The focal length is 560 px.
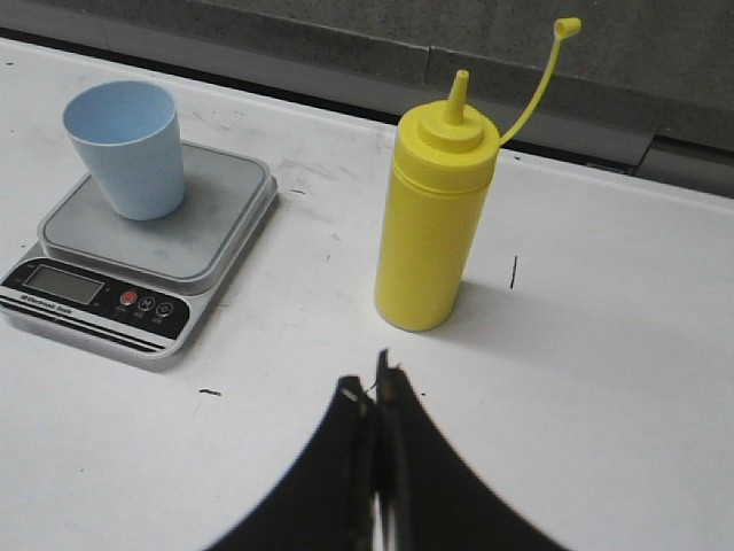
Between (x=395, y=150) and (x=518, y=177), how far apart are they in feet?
0.88

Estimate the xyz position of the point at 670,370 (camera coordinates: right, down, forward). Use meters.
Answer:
(0.229, 0.081, 0.426)

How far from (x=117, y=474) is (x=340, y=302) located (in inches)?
7.57

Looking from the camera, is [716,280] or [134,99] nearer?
[134,99]

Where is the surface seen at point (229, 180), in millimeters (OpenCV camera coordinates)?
(-113, -68, 477)

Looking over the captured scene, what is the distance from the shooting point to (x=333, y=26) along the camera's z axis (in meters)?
0.54

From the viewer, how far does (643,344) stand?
1.444 ft

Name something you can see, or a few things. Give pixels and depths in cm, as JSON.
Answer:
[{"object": "cup", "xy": [127, 150], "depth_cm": 37.4}, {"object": "seasoning bottle", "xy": [436, 224], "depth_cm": 34.3}]

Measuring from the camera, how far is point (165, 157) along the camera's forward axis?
400mm

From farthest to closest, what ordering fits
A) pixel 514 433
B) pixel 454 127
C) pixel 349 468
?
pixel 514 433 → pixel 454 127 → pixel 349 468

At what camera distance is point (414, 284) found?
0.39m

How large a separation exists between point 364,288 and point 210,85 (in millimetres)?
327

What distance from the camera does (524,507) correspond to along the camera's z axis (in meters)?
0.35

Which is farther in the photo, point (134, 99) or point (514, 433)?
point (134, 99)

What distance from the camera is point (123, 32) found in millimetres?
625

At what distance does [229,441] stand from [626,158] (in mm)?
462

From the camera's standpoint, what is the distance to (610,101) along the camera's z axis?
0.52m

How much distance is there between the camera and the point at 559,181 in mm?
563
